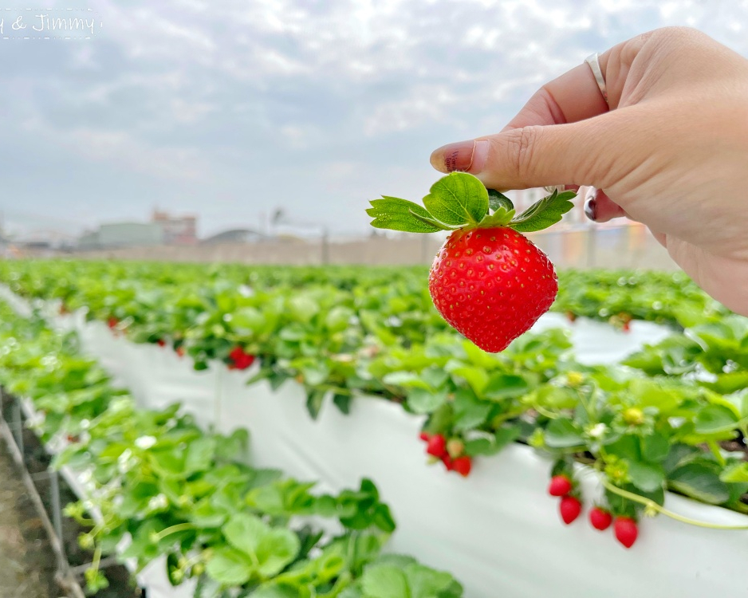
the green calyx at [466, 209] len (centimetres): 5.7
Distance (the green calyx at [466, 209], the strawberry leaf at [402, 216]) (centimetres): 1.9
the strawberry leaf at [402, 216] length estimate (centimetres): 2.2
